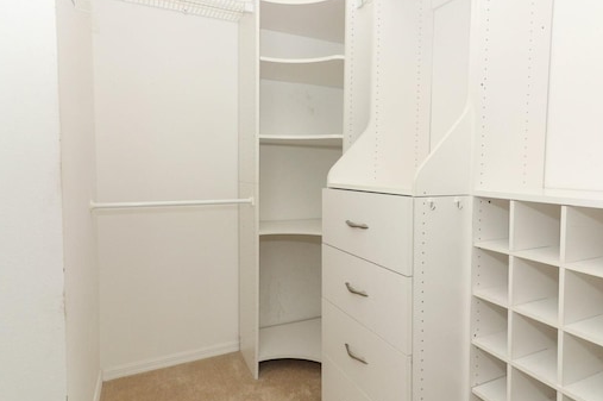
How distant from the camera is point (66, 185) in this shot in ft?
3.74

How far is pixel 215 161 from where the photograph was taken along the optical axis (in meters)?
2.17

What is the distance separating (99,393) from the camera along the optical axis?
187cm

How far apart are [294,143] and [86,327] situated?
51.9 inches

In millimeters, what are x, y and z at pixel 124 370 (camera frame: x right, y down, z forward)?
(-930, 897, 2068)

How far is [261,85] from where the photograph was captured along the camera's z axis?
218cm

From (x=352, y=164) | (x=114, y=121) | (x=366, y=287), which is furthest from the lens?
(x=114, y=121)

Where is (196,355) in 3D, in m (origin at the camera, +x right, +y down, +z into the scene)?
(-0.60, 0.89, 2.22)

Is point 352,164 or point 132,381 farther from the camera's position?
point 132,381

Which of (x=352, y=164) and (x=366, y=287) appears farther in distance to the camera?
(x=352, y=164)

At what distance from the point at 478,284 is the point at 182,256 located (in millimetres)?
1579

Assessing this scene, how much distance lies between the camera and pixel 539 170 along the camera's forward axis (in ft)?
3.86

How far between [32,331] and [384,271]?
1007mm

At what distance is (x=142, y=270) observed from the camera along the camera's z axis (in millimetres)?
2078

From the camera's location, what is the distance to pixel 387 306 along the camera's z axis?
1221mm

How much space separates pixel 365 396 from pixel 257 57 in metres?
1.58

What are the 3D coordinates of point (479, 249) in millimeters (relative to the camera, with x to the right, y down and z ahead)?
(592, 160, 1184)

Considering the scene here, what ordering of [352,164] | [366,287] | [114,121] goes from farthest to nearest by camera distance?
[114,121] > [352,164] > [366,287]

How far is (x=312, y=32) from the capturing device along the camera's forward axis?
2170mm

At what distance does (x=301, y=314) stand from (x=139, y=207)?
1181 millimetres

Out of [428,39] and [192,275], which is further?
[192,275]

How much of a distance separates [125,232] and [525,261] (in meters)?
1.87

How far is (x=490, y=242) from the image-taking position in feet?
3.83
